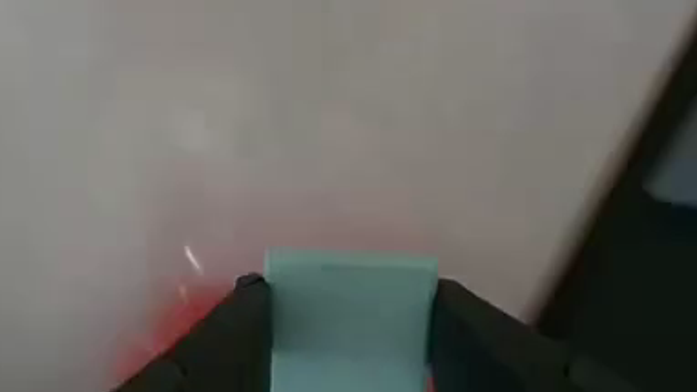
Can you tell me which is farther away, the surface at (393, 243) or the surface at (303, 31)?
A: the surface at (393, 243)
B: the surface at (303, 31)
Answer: A
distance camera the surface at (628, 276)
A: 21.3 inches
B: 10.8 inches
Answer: B
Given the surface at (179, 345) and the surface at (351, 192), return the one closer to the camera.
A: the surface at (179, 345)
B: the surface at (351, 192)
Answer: A
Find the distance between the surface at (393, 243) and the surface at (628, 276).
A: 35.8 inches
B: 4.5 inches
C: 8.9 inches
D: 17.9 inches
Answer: B
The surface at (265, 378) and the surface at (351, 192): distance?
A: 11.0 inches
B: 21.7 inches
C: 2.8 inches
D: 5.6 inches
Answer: D
